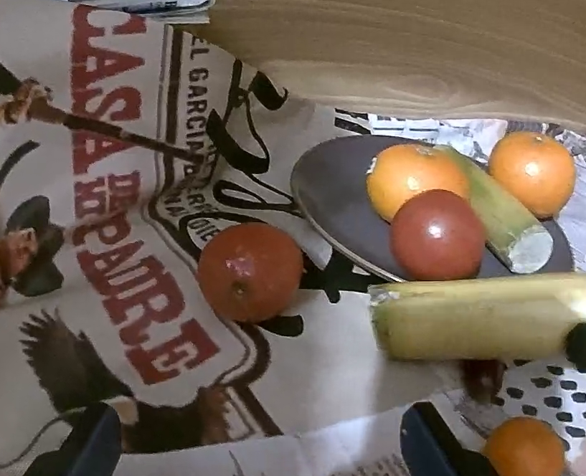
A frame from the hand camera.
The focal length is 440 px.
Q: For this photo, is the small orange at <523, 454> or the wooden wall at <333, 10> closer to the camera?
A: small orange
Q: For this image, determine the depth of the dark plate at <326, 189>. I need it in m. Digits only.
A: 0.280
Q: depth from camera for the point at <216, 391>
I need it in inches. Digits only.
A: 6.6
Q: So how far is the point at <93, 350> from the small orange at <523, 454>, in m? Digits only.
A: 0.178
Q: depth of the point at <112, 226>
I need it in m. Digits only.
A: 0.237
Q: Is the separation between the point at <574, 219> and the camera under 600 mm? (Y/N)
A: Y
